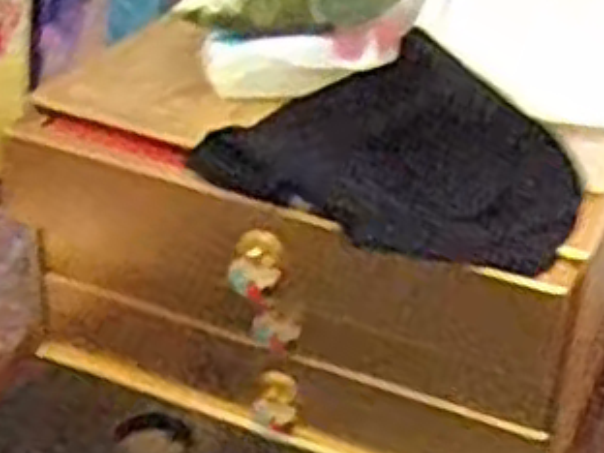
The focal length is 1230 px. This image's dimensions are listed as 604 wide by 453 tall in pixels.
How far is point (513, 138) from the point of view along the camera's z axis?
576 mm

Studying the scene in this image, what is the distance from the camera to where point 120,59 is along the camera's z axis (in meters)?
0.680

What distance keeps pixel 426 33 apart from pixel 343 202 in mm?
91

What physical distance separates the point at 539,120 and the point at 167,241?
26.1 centimetres

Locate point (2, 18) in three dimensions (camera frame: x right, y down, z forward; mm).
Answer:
(-208, -145, 868)

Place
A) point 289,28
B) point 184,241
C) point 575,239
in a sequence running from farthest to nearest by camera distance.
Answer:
point 184,241 → point 289,28 → point 575,239

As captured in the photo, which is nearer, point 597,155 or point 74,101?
point 597,155

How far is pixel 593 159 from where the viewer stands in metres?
0.576

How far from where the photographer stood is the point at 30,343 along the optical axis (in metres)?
0.721

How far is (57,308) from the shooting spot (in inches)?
27.90

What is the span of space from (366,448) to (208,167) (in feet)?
0.604

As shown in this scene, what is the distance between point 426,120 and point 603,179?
8.9 centimetres

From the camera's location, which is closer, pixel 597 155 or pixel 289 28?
pixel 597 155

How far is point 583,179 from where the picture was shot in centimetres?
57.2

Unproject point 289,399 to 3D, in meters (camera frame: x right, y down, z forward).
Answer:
(-0.006, 0.093, 0.673)

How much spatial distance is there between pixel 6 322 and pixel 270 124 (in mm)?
262

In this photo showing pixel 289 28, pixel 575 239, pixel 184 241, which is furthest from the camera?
pixel 184 241

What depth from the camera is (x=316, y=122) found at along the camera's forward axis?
1.958 ft

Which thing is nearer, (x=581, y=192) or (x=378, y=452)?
(x=581, y=192)

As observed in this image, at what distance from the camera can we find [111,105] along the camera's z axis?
2.223 ft

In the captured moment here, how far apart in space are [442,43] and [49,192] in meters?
0.241

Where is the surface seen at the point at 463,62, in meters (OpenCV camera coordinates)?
(0.077, -0.078, 0.578)

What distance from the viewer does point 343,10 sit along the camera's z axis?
24.85 inches
